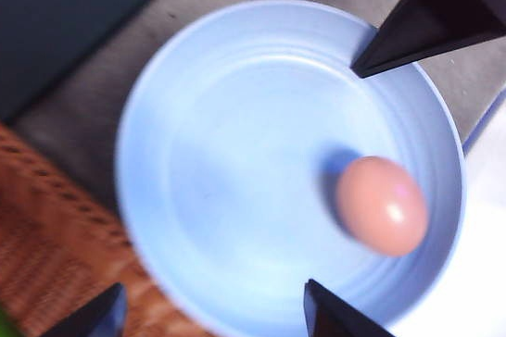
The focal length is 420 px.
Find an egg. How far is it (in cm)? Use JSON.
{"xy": [381, 205], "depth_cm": 23.6}
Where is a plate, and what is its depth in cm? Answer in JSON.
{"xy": [237, 155], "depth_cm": 26.9}
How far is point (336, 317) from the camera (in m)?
0.101
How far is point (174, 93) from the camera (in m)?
0.257
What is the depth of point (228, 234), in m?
0.262
